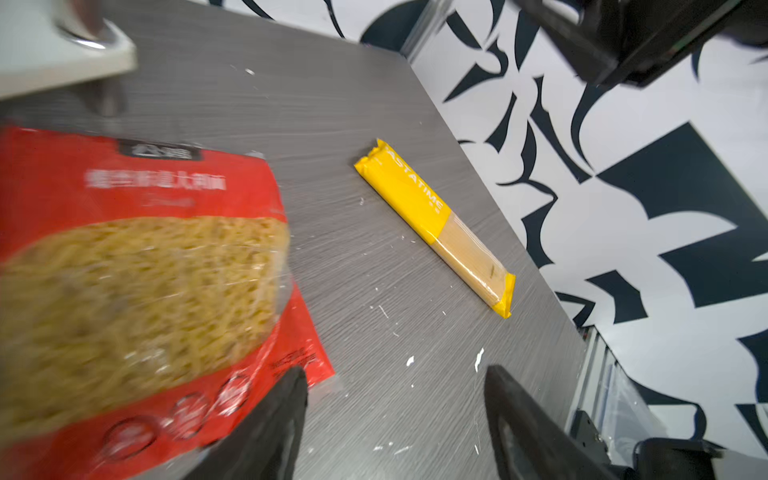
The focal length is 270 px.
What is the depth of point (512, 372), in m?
0.38
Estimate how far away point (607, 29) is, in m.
0.15
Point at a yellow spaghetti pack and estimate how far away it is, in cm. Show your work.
Position in the image: (385, 171)
Endpoints: (368, 153), (511, 300)
Size in the image = sqrt((511 - 368)^2 + (300 - 153)^2) = 205 px
Physical size ≈ 30.1 cm
Distance from the camera = focal length * physical size / size in the image = 270 * 30.1 / 205 = 39.6 cm
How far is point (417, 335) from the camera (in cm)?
31.3
